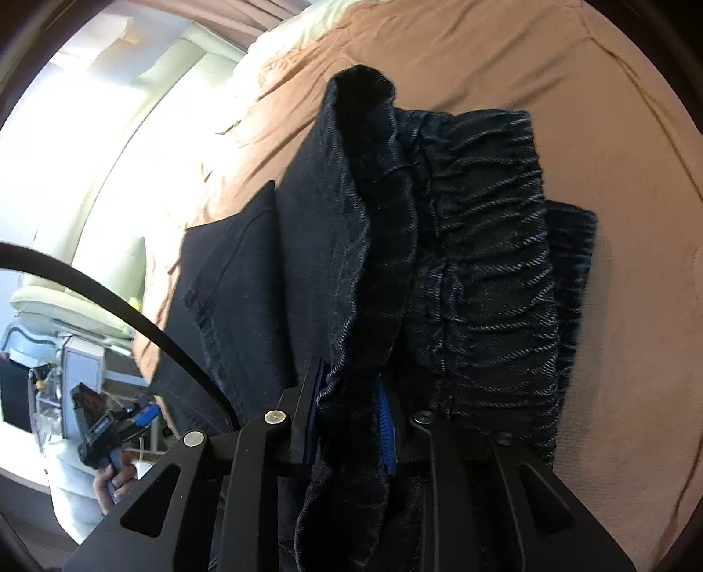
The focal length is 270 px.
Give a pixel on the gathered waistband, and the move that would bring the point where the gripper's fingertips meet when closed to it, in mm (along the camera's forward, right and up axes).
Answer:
(483, 263), offset (-30, 52, 50)

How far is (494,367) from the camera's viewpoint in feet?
0.303

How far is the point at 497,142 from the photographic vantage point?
0.313ft

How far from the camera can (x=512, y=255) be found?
0.092 metres

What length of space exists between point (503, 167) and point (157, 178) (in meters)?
1.226

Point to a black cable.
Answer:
(110, 299)

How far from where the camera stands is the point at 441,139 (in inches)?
4.29

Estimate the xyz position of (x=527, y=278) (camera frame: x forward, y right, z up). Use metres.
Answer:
(0.089, 0.067, 0.007)

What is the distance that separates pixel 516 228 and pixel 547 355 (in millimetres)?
50

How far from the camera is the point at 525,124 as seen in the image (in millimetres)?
89

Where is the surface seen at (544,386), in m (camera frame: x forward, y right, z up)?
(0.078, 0.070, -0.032)

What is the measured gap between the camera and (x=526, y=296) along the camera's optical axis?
0.290 ft

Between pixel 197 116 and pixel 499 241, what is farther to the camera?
pixel 197 116

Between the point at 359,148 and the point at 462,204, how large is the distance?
5.4 centimetres

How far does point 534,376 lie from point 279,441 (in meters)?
0.088

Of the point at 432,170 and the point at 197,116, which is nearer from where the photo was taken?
the point at 432,170

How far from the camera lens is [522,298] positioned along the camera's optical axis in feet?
0.292

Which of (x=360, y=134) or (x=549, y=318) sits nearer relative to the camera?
(x=549, y=318)

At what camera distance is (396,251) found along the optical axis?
0.373 ft
